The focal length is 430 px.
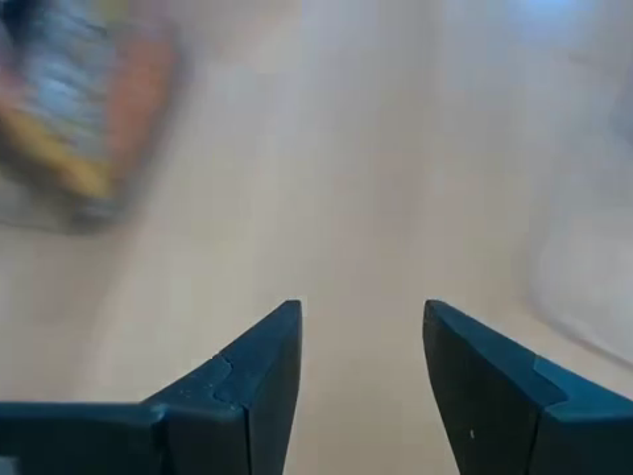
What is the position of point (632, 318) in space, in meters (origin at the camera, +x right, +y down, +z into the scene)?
(0.158, 0.041, 0.209)

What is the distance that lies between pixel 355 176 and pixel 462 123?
0.074 meters

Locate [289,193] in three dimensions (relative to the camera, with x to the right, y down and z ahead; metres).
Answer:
(-0.014, -0.023, 0.226)

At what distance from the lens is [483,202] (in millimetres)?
230

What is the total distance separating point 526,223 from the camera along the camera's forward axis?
0.742 ft

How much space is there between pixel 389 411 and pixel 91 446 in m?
0.172

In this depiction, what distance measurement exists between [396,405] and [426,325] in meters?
0.103

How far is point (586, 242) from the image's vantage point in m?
0.223

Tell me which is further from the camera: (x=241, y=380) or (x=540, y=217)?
(x=540, y=217)

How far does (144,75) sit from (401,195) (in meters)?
0.146

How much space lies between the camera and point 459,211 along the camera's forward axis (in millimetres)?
227

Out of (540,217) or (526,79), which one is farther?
(526,79)

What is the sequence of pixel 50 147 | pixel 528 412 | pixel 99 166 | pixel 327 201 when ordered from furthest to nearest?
pixel 327 201 > pixel 99 166 > pixel 50 147 > pixel 528 412

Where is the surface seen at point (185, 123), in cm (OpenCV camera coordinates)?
(-7.3, -6.3, 23.9)

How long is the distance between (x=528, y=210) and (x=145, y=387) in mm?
210

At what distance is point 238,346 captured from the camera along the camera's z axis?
77 mm

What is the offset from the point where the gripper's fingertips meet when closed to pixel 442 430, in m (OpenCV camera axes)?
(0.044, 0.065, 0.077)

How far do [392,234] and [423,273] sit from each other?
0.084 ft

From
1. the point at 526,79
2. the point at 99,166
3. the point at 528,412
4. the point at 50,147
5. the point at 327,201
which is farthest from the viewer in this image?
the point at 526,79

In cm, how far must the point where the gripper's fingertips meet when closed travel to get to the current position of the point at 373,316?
9.8

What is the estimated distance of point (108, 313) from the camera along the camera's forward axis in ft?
0.653

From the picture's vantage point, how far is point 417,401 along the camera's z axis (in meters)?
0.190

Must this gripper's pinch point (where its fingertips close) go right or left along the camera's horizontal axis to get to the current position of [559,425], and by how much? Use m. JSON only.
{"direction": "right", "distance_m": 0.020}

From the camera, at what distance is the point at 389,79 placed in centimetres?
25.8

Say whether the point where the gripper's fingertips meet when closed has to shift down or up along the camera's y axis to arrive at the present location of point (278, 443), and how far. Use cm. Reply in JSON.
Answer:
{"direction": "down", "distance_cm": 1.8}

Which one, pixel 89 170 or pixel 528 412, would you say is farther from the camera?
pixel 89 170

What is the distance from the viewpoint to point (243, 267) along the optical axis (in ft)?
0.690
